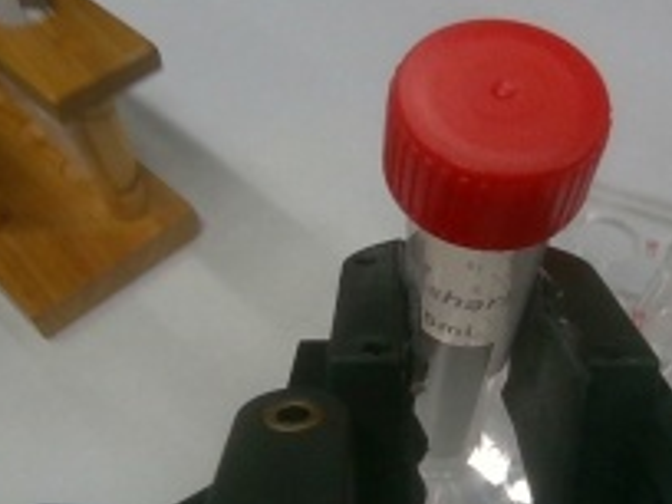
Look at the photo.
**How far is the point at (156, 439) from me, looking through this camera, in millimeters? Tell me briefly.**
From the viewpoint of this photo, the point at (156, 439) is 229 millimeters away.

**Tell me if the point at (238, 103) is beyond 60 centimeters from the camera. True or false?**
False

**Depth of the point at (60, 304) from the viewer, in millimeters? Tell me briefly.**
In this image, the depth of the point at (60, 304) is roughly 246 millimeters.

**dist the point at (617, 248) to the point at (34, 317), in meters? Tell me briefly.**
A string stretched from the point at (617, 248) to the point at (34, 317) would measure 0.183 meters.

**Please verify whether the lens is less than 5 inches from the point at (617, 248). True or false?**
False

